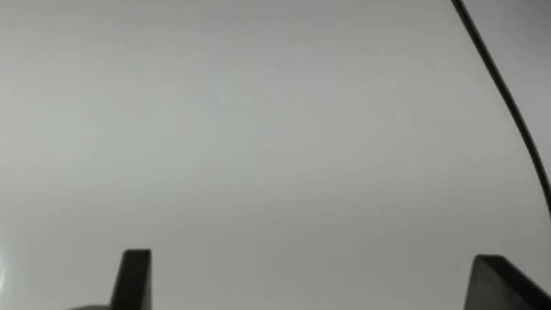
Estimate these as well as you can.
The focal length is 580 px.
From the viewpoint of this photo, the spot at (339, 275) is 41.8 cm away.
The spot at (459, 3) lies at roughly 38.3 cm from the camera.
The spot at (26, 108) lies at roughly 36.5 cm from the camera.
